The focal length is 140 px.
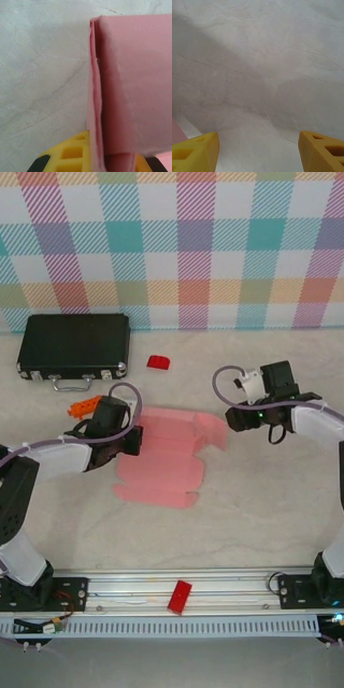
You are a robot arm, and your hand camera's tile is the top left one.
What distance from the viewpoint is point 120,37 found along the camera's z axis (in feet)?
0.491

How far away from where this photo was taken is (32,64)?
0.139m

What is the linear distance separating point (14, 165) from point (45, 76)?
0.256ft

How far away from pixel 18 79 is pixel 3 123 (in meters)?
0.040

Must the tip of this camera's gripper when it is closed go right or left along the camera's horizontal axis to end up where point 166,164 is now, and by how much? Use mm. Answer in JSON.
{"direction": "right", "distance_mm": 66}

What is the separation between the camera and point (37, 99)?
131 millimetres

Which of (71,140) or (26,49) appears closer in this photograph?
(71,140)

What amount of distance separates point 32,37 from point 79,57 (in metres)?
0.051

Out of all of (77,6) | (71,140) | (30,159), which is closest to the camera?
(71,140)

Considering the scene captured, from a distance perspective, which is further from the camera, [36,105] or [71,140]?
[36,105]

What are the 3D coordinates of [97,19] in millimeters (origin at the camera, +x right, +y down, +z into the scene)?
(13, -76, 160)

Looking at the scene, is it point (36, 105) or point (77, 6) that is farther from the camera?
point (77, 6)

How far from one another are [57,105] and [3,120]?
1.84 inches

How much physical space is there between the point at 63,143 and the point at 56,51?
9.7cm

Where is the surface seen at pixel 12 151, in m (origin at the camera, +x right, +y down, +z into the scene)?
(-0.061, 0.054, 0.118)

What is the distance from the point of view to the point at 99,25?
15.8cm

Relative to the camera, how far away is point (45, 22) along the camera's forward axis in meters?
0.152

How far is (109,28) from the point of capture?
0.510ft

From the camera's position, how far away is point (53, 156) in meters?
0.062

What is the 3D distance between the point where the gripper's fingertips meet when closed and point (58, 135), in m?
0.045

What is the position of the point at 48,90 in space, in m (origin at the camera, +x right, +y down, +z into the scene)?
(-0.035, 0.005, 0.134)

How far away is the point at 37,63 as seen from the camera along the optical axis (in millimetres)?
139

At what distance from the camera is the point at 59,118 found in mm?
128

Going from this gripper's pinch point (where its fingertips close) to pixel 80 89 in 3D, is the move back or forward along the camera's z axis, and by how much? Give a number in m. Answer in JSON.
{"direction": "forward", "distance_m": 0.044}

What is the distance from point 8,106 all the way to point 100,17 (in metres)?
0.134

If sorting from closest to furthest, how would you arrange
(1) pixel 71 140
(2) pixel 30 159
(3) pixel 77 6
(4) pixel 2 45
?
(1) pixel 71 140
(2) pixel 30 159
(4) pixel 2 45
(3) pixel 77 6

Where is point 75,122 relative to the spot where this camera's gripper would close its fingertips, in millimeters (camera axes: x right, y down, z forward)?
(-16, -2, 36)
